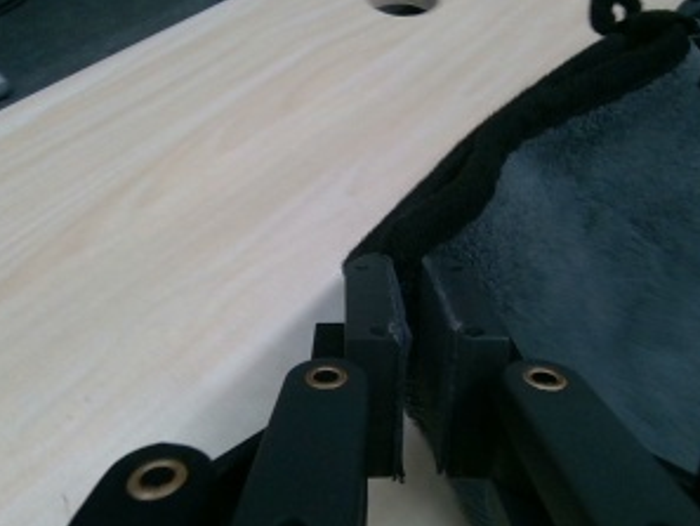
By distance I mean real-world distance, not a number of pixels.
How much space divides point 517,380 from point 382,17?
1.050ft

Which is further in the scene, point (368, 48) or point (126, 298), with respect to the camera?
point (368, 48)

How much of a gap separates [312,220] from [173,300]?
0.230 ft

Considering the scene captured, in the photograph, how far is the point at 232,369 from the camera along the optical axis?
19.5cm

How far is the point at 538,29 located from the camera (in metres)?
0.327

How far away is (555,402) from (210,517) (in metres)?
0.043

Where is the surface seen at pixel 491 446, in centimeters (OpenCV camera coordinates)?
(2.2, 2.8, 7.8)

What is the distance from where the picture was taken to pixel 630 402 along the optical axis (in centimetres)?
18.4

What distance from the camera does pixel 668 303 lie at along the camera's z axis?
0.205 m

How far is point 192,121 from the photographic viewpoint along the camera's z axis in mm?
277

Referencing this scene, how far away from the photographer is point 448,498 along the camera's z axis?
167 mm

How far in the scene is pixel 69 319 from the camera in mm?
208

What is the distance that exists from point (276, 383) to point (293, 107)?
160 mm

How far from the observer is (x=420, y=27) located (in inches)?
12.93

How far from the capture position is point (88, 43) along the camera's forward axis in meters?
1.585

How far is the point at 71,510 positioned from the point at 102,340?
0.202 feet

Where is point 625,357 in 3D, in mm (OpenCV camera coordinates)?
(106, 36, 194)

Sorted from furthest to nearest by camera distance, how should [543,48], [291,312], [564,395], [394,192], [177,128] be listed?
[543,48] → [177,128] → [394,192] → [291,312] → [564,395]

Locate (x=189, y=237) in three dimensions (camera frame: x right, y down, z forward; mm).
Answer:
(-72, -12, 232)

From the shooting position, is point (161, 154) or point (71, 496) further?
point (161, 154)

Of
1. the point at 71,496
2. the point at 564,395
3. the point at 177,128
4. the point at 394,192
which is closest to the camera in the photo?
the point at 564,395

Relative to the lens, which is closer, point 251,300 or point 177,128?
point 251,300

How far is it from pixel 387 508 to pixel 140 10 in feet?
6.282
